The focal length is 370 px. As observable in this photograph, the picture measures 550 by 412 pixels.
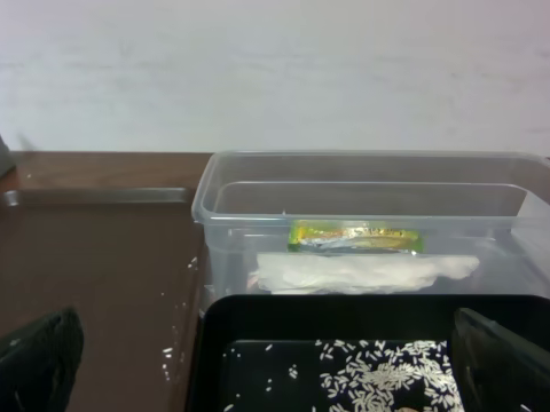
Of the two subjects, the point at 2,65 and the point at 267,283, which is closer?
the point at 267,283

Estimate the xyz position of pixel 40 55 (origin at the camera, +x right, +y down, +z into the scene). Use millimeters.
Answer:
(-349, -225, 535)

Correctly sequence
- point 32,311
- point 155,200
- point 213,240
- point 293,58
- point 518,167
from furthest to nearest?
point 293,58, point 155,200, point 518,167, point 32,311, point 213,240

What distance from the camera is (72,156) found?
598 millimetres

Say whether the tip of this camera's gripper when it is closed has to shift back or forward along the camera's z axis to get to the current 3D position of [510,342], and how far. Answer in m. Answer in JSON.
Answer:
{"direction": "back", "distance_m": 0.019}

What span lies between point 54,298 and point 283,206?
0.23 m

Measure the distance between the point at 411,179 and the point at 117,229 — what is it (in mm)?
327

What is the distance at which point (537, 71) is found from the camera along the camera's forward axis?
55.3cm

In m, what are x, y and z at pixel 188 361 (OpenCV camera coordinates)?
(-0.064, 0.115, 0.274)

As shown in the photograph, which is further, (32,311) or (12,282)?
(12,282)

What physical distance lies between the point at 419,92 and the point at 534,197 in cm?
26.7

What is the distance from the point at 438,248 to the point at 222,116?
0.38 meters

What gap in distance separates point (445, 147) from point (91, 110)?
22.55 inches

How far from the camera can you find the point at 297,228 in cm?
26.4

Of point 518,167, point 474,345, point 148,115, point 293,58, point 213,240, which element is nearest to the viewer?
point 474,345

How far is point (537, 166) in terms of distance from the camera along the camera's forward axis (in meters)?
0.36

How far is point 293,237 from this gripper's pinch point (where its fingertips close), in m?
0.18

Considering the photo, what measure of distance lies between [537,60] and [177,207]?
55.0 centimetres

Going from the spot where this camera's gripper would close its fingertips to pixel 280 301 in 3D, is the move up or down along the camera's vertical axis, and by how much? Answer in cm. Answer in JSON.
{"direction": "down", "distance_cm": 3.8}

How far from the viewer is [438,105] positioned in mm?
578

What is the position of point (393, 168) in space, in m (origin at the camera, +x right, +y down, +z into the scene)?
(0.118, -0.037, 0.377)

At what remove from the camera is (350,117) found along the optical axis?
0.59m

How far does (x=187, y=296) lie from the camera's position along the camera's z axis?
13.04 inches

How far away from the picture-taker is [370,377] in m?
0.27

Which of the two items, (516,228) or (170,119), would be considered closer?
(516,228)

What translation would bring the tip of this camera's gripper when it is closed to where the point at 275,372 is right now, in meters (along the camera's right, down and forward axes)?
(0.004, 0.086, 0.174)

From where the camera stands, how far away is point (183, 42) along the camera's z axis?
0.53 m
